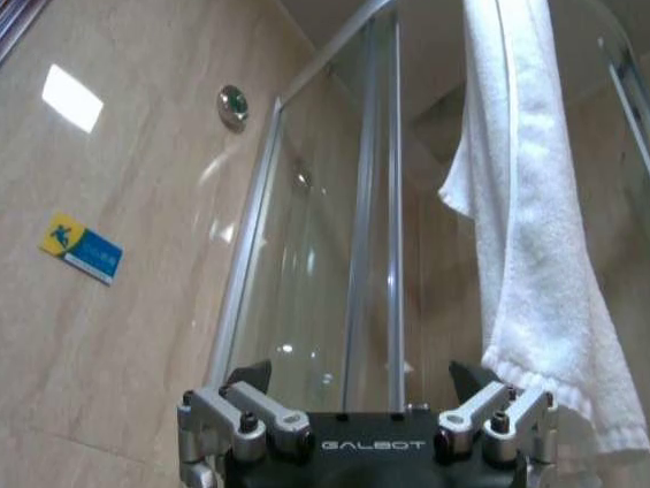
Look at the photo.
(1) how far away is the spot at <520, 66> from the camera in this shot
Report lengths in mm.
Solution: 508 millimeters
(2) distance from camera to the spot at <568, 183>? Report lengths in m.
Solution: 0.396 meters
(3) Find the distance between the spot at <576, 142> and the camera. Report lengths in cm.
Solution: 133.8 centimeters
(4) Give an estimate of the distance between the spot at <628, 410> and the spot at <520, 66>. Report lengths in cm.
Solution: 35.0 centimeters
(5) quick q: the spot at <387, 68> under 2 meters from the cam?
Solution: yes
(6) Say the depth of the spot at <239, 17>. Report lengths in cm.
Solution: 119.5 centimeters
